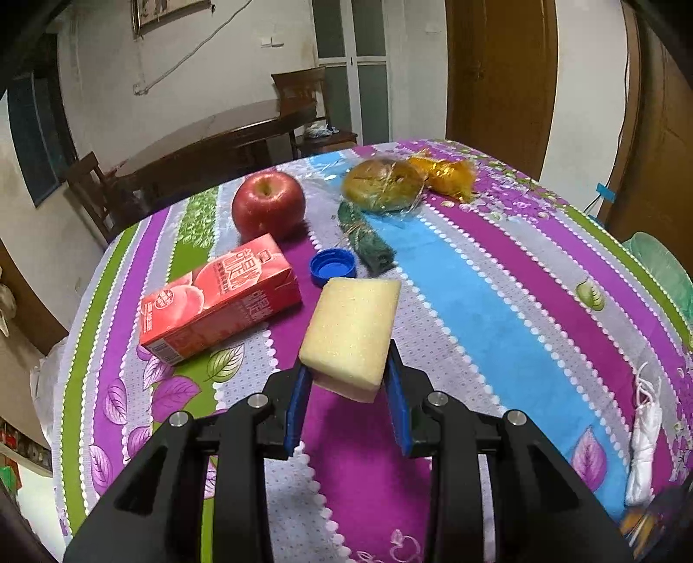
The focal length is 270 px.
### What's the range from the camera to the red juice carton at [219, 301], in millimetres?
170

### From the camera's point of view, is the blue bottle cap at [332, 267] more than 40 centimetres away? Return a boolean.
false

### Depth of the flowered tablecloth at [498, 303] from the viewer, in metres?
0.192

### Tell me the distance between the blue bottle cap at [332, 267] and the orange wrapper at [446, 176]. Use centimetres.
19.6

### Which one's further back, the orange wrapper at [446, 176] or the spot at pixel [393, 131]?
spot at pixel [393, 131]

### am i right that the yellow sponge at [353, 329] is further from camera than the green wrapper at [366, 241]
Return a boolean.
false

